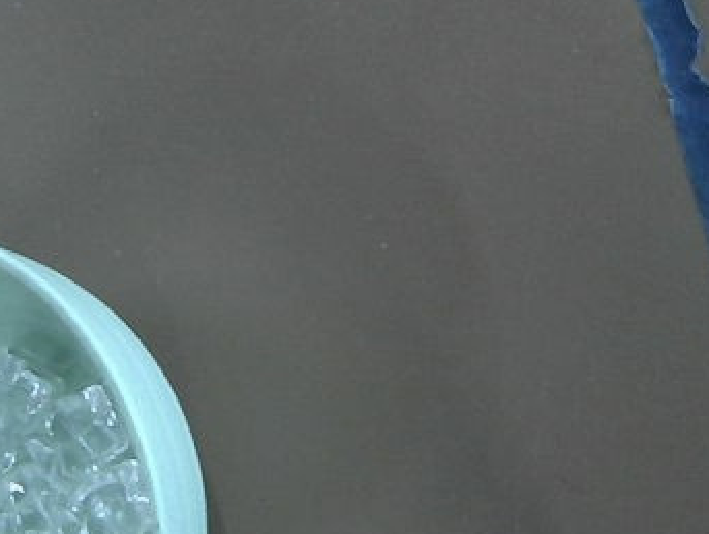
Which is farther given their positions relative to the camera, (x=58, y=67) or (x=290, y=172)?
(x=58, y=67)

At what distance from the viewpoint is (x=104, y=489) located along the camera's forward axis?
241 mm

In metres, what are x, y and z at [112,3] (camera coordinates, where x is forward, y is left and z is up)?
(0.254, 0.066, 0.072)

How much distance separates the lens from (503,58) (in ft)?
0.721

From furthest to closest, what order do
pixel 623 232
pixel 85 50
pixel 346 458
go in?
1. pixel 85 50
2. pixel 346 458
3. pixel 623 232

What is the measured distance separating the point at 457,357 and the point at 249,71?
88mm

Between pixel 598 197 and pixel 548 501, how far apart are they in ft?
0.220

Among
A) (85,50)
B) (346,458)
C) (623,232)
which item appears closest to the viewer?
(623,232)

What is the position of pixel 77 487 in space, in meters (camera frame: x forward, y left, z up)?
(0.242, 0.071, -0.056)

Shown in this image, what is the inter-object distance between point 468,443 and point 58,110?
141 millimetres

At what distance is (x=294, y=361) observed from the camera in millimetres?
236

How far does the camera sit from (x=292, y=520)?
23.6cm

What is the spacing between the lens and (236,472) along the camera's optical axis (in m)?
0.241

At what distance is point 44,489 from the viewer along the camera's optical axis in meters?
0.244

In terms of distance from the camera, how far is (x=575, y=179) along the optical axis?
215 mm

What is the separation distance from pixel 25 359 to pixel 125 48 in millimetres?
87

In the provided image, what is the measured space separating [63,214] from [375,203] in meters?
0.091

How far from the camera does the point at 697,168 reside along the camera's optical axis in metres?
0.207

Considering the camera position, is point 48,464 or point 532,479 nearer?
point 532,479

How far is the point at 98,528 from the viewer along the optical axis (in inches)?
9.45

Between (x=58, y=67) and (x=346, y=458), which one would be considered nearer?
(x=346, y=458)

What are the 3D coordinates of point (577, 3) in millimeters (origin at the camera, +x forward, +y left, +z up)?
(214, -49, 58)
